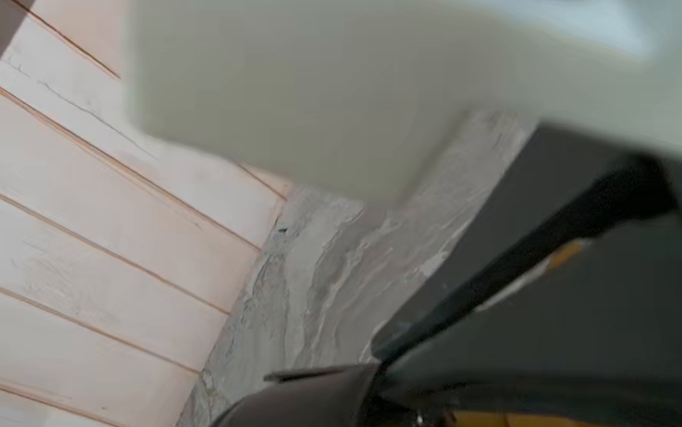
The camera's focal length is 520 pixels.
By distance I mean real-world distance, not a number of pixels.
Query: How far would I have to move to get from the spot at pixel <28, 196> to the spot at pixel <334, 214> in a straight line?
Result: 292 millimetres
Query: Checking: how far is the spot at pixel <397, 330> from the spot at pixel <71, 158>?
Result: 402 millimetres
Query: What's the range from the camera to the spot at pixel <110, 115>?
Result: 442 millimetres
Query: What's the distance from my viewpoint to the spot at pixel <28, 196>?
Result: 406 millimetres
